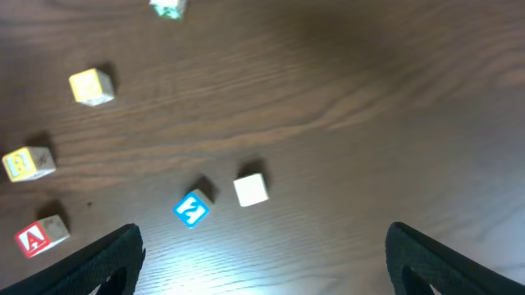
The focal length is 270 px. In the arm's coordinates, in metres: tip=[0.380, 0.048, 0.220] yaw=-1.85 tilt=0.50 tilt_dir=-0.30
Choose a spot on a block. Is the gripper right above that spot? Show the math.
Block: at (28, 163)
Where the gripper would land: (258, 191)
Error right in the image: about -0.253 m
Error up in the image: about 0.028 m
Image right, in the arm's axes = (cos(yaw), sin(yaw)) = (cos(-1.85), sin(-1.85)) = (-0.276, -0.961)
Image up, in the arm's axes = (-sin(yaw), cos(yaw)) = (0.961, -0.276)
Move = error right * image right + error up * image up = -0.253 * (-0.276, -0.961) + 0.028 * (0.961, -0.276) = (0.097, 0.235) m
New position = tip + move = (0.380, 0.048) + (0.097, 0.235) = (0.477, 0.283) m
Length of the move = sqrt(0.097^2 + 0.235^2) = 0.254 m
Lined up (within 0.02 m)? 0.254 >= 0.02, so no
